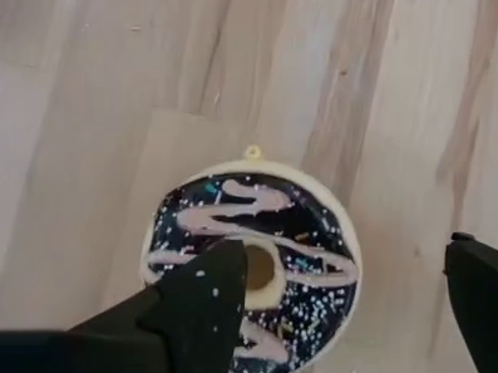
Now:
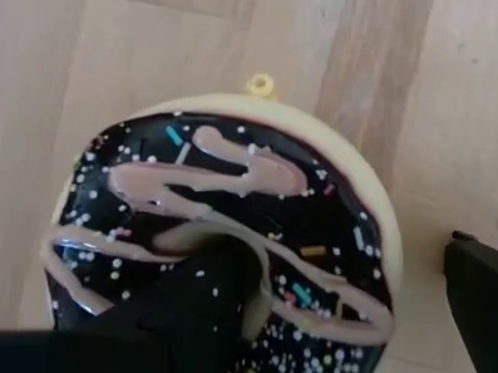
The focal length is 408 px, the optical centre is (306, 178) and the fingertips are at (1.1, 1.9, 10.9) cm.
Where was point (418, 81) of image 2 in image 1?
[362, 164]
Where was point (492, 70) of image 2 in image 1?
[408, 155]
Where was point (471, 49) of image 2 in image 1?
[395, 142]
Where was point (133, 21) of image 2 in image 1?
[183, 126]
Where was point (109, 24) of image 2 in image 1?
[168, 128]
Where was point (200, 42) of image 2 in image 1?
[225, 138]
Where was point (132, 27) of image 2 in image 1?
[183, 129]
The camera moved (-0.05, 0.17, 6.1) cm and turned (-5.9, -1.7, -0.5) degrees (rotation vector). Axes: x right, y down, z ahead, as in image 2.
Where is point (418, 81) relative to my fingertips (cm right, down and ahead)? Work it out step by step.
Match in image 1: (362, 164)
Lens distortion: small
With the camera's turn undone = (362, 164) rotated by (5.9, 1.7, 0.5) degrees = (375, 122)
Parallax in x = 375 - 418 = -43 px
Pixels from centre = 375 - 306 = 69 px
Depth = (focal length * move right - pixels from centre * move ahead) / parallax = (408 * (-0.05) - 69 * 6.1) / (-43) = (-20.4 - 420.9) / (-43) = -441.3 / (-43) = 10.3 cm
Right of the camera = (x - centre x) * depth / focal length = (418 - 306) * 10.3 / 408 = 2.8 cm
Down from the camera = (y - centre y) * depth / focal length = (81 - 178) * 10.3 / 408 = -2.4 cm
Offset = (right, down, depth) - fingertips = (2.8, -2.4, 10.3) - (1.1, 1.9, 10.9) = (1.7, -4.3, -0.6) cm
If I closed now, would that point be between the fingertips? no
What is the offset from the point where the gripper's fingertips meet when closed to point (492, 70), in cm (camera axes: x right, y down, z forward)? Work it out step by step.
Match in image 1: (408, 155)
Lens distortion: small
With the camera's turn undone = (408, 155) rotated by (5.9, 1.7, 0.5) degrees = (423, 113)
Parallax in x = 423 - 492 = -69 px
Pixels from centre = 423 - 306 = 117 px
Depth = (focal length * move right - pixels from centre * move ahead) / parallax = (408 * (-0.05) - 117 * 6.1) / (-69) = (-20.4 - 713.7) / (-69) = -734.1 / (-69) = 10.6 cm
Right of the camera = (x - centre x) * depth / focal length = (492 - 306) * 10.6 / 408 = 4.8 cm
Down from the camera = (y - centre y) * depth / focal length = (70 - 178) * 10.6 / 408 = -2.8 cm
Offset = (right, down, depth) - fingertips = (4.8, -2.8, 10.6) - (1.1, 1.9, 10.9) = (3.7, -4.7, -0.3) cm
If I closed now, would that point be between the fingertips? no
